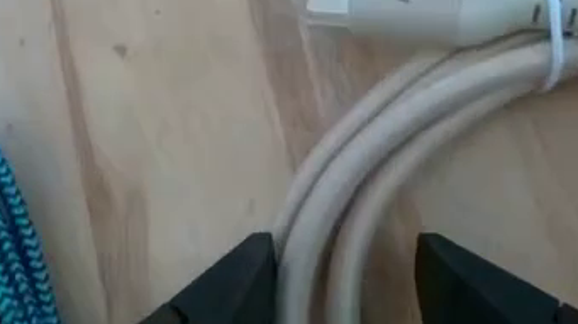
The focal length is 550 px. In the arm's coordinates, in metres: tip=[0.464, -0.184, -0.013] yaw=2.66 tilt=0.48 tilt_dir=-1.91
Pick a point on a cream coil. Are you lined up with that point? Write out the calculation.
Cream coil: pixel (338, 304)
Going straight down, the gripper lands at: (341, 253)
Error right in the image ~ -0.001 m
Error up in the image ~ -0.009 m
Image right, in the arm's axes = (cos(yaw), sin(yaw)) = (cos(2.66), sin(2.66)) = (-0.886, 0.463)
Image up, in the arm's axes = (-sin(yaw), cos(yaw)) = (-0.463, -0.886)
Move = error right * image right + error up * image up = -0.001 * (-0.886, 0.463) + (-0.009) * (-0.463, -0.886) = (0.005, 0.008) m
Target = tip + move = (0.464, -0.184) + (0.005, 0.008) = (0.469, -0.176) m
Distance to move = sqrt(0.005**2 + 0.008**2) = 0.009 m
Lined up (within 0.02 m)? 0.009 < 0.02, so yes
